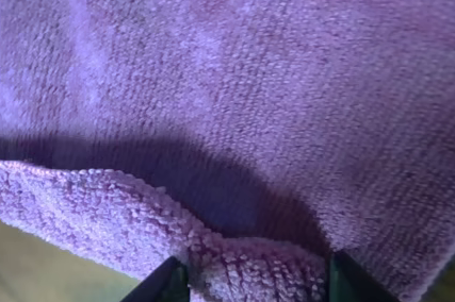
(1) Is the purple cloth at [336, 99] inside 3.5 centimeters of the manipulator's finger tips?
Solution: nope
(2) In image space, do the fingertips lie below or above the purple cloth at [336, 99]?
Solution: below
